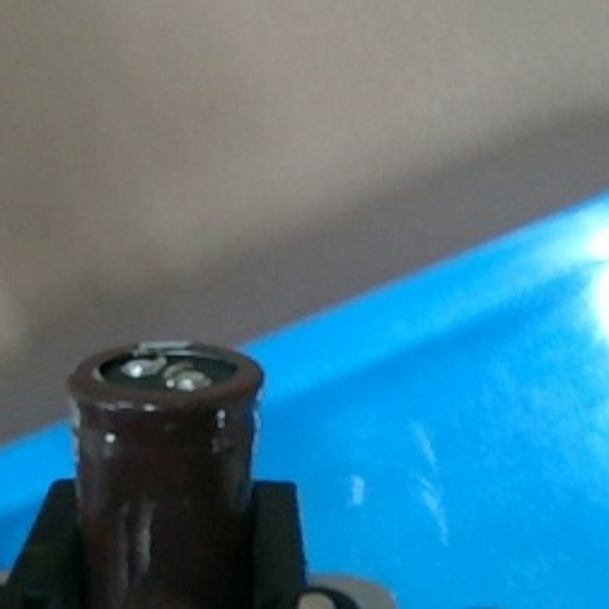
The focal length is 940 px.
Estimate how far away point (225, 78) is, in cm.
22.1
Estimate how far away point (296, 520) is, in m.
0.15
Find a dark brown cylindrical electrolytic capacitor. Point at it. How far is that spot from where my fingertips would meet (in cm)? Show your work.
Where the fingertips would meet: at (171, 569), depth ~ 16.4 cm
Dark brown cylindrical electrolytic capacitor: at (165, 416), depth ~ 12.5 cm
Ahead = object depth - fingertip depth = 12.5 - 16.4 = -3.9 cm
Right of the fingertips ~ 0.2 cm
Down from the fingertips ~ -3.5 cm
Distance = sqrt(ahead**2 + right**2 + down**2) = sqrt((-3.9)**2 + 0.2**2 + (-3.5)**2) = 5.2 cm
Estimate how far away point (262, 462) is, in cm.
24.1
